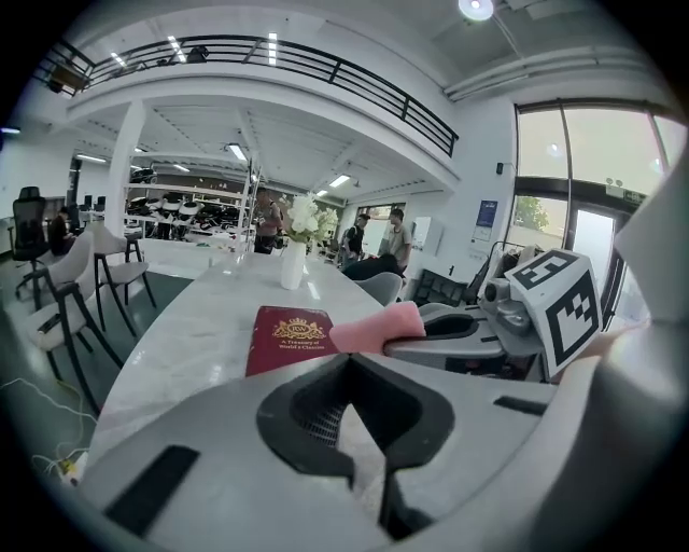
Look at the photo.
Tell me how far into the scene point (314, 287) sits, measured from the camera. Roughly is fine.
66 centimetres
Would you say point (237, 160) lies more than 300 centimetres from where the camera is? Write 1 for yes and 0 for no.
0
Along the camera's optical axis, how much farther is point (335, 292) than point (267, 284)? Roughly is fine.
10 centimetres
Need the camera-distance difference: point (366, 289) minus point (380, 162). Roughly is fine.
-183 centimetres
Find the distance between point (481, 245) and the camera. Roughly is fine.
213 centimetres
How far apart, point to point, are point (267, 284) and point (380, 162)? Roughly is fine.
356 centimetres
